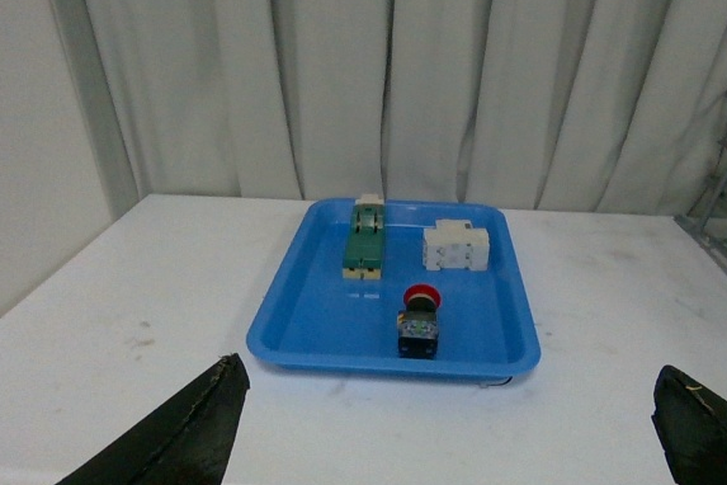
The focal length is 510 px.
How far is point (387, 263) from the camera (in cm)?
62.8
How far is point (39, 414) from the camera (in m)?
0.415
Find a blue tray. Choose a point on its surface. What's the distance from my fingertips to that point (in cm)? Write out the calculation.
Where the fingertips would meet: pixel (439, 361), depth ≈ 10.2 cm
Blue tray: pixel (321, 320), depth ≈ 52.6 cm
Ahead = object depth − fingertip depth = 52.6 − 10.2 = 42.4 cm
Right of the fingertips ≈ -8.5 cm
Down from the fingertips ≈ 4.7 cm
Distance = √(ahead² + right² + down²) = √(42.4² + (-8.5)² + 4.7²) = 43.5 cm
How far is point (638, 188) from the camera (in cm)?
71.5
